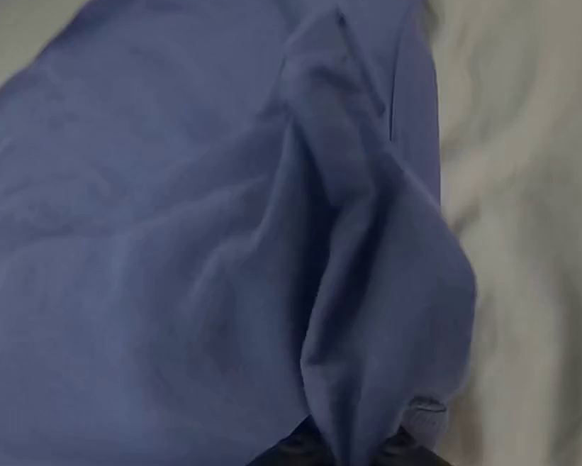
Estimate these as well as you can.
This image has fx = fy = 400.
Depth-wise, of the spot at pixel 328,4 and the spot at pixel 545,445, the nearer is the spot at pixel 545,445.
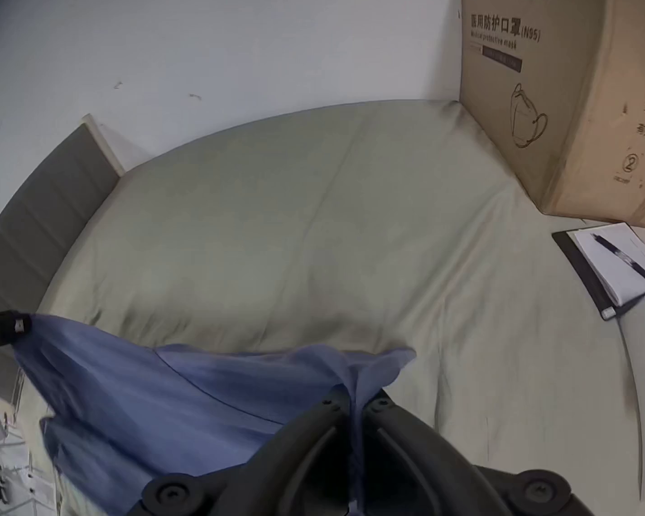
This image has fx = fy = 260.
Depth-wise, of the spot at pixel 248,155 and the spot at pixel 354,187, the nearer is the spot at pixel 354,187.
